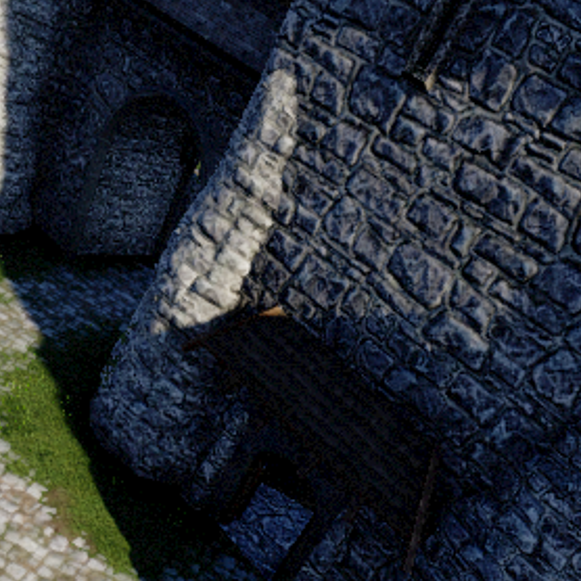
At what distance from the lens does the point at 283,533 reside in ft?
51.1

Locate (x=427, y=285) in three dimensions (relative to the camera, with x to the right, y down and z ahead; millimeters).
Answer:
(2335, -10, 11698)

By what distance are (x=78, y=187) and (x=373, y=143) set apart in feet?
44.0

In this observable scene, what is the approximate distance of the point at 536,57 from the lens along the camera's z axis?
34.9 ft

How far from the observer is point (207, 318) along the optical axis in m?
14.4

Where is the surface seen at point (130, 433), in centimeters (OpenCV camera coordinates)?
(-375, 341, 1519)

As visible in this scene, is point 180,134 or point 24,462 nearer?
point 24,462

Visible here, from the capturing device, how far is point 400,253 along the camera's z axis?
1200 centimetres

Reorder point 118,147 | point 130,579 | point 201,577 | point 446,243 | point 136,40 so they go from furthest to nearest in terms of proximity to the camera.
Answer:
1. point 118,147
2. point 136,40
3. point 201,577
4. point 130,579
5. point 446,243

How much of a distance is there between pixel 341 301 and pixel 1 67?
13713 mm

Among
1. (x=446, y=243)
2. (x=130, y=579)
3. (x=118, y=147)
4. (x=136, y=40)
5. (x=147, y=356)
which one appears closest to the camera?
(x=446, y=243)

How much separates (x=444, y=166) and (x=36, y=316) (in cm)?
1270

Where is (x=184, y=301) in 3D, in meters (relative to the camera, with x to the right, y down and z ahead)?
(-2.29, 0.33, 14.41)

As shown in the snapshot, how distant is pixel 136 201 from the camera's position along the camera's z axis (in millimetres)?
24096

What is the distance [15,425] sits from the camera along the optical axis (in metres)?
14.8

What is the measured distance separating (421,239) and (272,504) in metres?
8.24

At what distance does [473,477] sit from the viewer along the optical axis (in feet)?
36.9

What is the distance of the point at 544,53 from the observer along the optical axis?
10556 millimetres

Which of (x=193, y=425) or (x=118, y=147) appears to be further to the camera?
(x=118, y=147)

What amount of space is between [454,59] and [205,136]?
29.7 ft

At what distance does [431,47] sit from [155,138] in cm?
1339

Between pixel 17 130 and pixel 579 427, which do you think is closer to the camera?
pixel 579 427

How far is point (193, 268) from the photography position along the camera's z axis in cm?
1432
